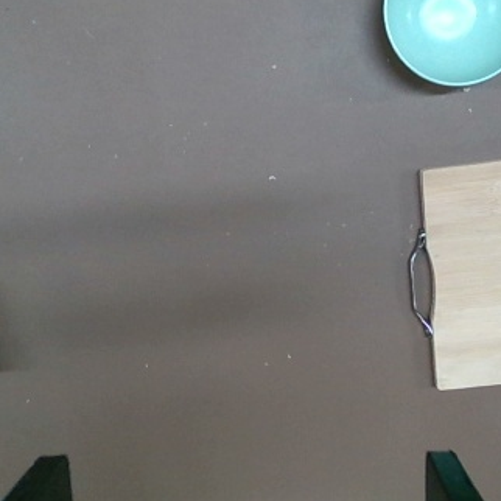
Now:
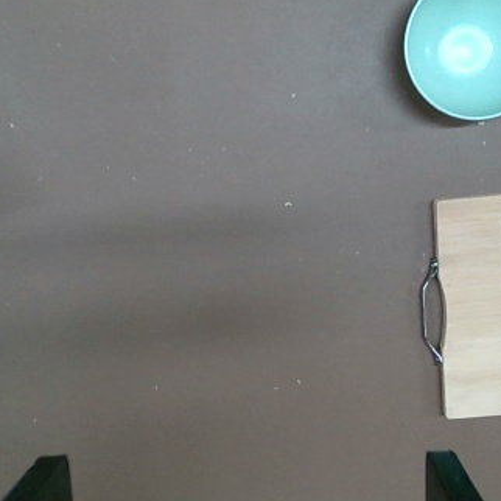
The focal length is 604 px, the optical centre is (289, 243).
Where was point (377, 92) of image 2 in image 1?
[359, 61]
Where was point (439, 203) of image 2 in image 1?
[425, 172]
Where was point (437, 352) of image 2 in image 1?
[427, 324]
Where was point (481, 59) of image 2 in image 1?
[465, 23]
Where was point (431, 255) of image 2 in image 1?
[419, 226]
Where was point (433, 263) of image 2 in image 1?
[420, 234]
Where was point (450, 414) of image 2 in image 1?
[441, 385]
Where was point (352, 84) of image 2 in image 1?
[333, 53]
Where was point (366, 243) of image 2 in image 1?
[352, 215]
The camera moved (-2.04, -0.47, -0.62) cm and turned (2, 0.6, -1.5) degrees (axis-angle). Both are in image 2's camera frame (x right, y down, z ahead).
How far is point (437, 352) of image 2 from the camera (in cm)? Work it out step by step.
Same point in image 1: (427, 324)
Lens distortion: small
Corrected for the turn = (427, 324) rotated by (-2, -0.6, 1.5) degrees = (419, 349)
Shift in x = 419 − 437 = -18 px
Pixels from centre = 419 − 289 = 130 px
Depth = (focal length × move right − pixels from centre × move ahead) / shift = (604 × (-2.04) − 130 × (-0.62)) / (-18) = (-1232.16 − (-80.6)) / (-18) = -1151.56 / (-18) = 64.0 cm
